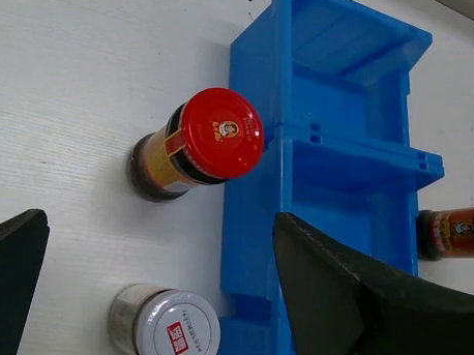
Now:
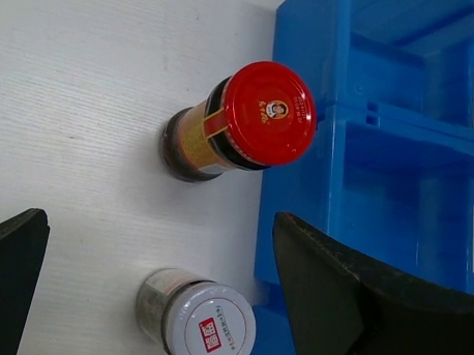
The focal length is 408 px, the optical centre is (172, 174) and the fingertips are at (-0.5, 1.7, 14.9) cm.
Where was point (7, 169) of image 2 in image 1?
out of view
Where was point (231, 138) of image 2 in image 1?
[189, 154]
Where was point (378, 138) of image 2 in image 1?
[321, 154]
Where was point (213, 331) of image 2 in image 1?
[180, 335]
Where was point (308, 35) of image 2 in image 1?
[257, 66]
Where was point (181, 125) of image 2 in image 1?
[146, 148]
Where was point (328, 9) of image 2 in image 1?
[272, 44]
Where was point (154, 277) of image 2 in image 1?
[125, 292]
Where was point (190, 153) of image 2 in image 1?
[155, 173]
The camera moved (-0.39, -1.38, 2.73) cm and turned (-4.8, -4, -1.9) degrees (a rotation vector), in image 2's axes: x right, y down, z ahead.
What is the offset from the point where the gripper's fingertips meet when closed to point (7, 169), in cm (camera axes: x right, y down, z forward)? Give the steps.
In image 1: out of view, so can't triangulate
Depth ≈ 31.9 cm
Right of the camera = (x − centre x) × depth ÷ focal length = (7 − 172) × 31.9 ÷ 408 = -12.9 cm
Down from the camera = (y − centre y) × depth ÷ focal length = (169 − 174) × 31.9 ÷ 408 = -0.4 cm
Offset = (right, down, depth) − fingertips = (-12.9, -0.4, 31.9) − (-0.5, 1.7, 14.9) = (-12.4, -2.1, 17.0) cm
Between the fingers? no
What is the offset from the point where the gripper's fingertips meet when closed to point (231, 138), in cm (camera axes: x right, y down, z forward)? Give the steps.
In image 1: (189, 154)
Lens distortion: small
With the camera's turn undone = (189, 154) rotated by (4.8, 4, 1.9) degrees = (219, 120)
Parallax in y = 120 − 138 = -18 px
Pixels from centre = 120 − 174 = -54 px
Depth = (focal length × move down − pixels from centre × move ahead) ÷ parallax = (408 × (-1.38) − (-54) × 2.73) ÷ (-18) = (-563.04 − (-147.42)) ÷ (-18) = -415.62 ÷ (-18) = 23.1 cm
Right of the camera = (x − centre x) × depth ÷ focal length = (231 − 172) × 23.1 ÷ 408 = 3.3 cm
Down from the camera = (y − centre y) × depth ÷ focal length = (138 − 174) × 23.1 ÷ 408 = -2.0 cm
Offset = (right, down, depth) − fingertips = (3.3, -2.0, 23.1) − (-0.5, 1.7, 14.9) = (3.8, -3.7, 8.2) cm
Between the fingers? no
